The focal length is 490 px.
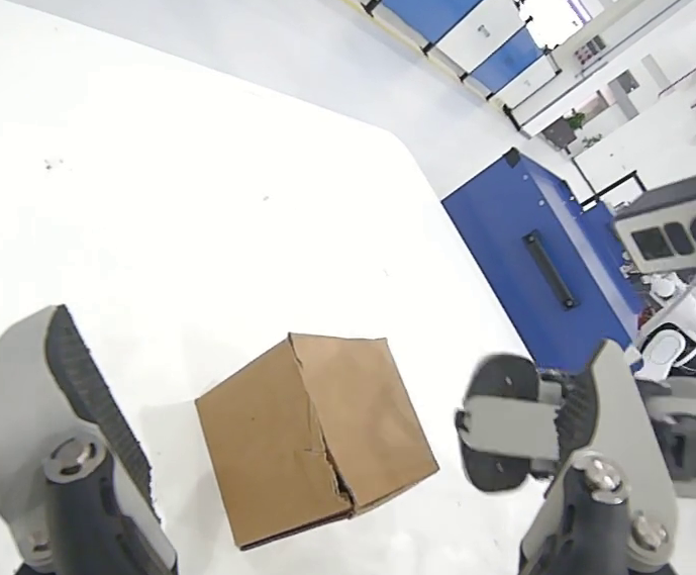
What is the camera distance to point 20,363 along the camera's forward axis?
79mm

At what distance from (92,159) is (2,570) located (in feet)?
0.740

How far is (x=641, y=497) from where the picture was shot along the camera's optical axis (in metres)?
0.081

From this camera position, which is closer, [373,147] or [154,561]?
[154,561]

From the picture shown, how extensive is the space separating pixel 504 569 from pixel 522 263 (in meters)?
0.507

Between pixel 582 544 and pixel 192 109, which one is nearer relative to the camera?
pixel 582 544

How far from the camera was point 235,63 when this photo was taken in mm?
2008

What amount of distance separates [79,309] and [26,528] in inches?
7.28

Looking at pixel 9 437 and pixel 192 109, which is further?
pixel 192 109

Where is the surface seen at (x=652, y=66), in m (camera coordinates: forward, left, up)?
(6.039, -3.743, 2.729)

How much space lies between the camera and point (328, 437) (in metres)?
0.208

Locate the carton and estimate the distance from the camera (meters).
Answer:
(318, 440), 0.208 meters

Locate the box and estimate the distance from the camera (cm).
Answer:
(328, 365), 23.2 cm

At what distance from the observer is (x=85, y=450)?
72 millimetres

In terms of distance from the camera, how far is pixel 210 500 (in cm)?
23.1

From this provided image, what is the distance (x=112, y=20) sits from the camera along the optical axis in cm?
153.4

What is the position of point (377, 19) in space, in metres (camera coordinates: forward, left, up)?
(4.321, -0.253, 2.314)

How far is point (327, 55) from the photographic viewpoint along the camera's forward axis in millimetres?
2943

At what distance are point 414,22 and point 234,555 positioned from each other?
5095 millimetres
